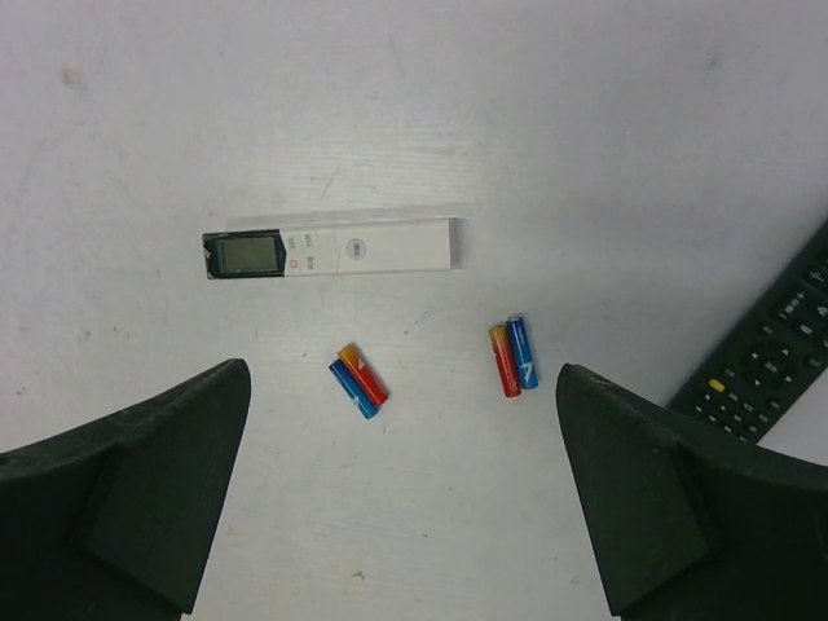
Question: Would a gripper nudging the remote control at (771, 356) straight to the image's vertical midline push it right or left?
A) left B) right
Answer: A) left

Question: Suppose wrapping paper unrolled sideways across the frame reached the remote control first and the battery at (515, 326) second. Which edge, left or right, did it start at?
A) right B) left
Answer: A) right

